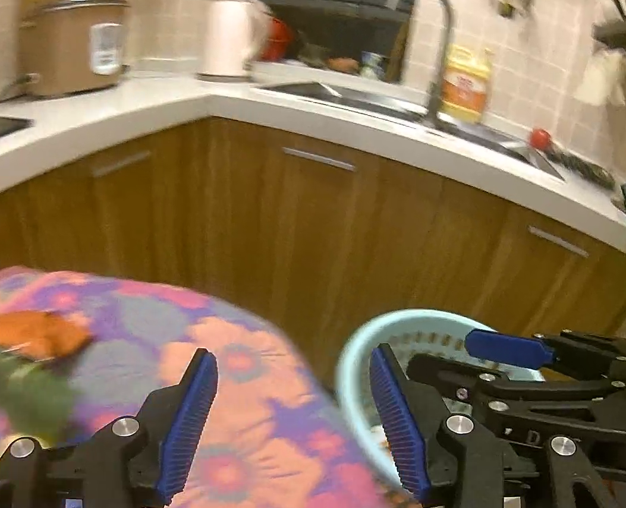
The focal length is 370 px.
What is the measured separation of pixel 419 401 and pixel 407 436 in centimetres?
1.2

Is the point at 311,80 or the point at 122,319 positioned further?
the point at 311,80

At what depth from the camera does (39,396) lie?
156mm

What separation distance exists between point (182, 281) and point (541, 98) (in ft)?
3.922

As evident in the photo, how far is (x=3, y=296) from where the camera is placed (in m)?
0.269

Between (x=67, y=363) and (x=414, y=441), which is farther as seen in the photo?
(x=67, y=363)

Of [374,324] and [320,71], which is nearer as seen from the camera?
[374,324]

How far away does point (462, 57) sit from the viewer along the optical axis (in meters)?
0.905

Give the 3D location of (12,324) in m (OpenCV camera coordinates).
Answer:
(-0.205, 0.047, 0.184)

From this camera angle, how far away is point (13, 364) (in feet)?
0.520

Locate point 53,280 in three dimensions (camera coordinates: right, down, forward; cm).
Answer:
(-26.2, 2.5, 30.3)

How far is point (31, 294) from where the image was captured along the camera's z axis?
0.281 m

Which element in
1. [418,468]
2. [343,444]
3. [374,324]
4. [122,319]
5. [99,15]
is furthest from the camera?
[99,15]

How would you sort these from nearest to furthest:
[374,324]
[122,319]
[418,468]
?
[418,468], [122,319], [374,324]

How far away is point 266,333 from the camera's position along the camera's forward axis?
314 mm

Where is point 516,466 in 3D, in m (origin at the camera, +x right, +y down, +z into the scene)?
(0.049, 0.049, 0.066)

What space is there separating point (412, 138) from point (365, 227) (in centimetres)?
21.0

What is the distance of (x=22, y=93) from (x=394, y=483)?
3.711 feet

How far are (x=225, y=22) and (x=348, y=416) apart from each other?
0.921 metres

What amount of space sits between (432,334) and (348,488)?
298 mm

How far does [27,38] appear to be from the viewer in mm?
529

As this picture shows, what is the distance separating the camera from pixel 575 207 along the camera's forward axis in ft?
1.750

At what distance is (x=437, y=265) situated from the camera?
71.2 cm
